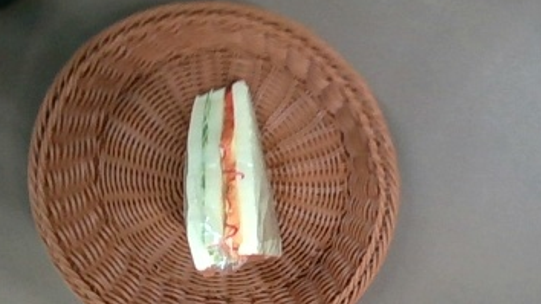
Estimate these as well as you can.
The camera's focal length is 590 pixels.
How far is the basket at (101, 232) to the sandwich at (228, 179), in millimeters? Digits only.
159

need width of the sandwich at (228, 179)
Report lengths in millimeters. Digits only.
61

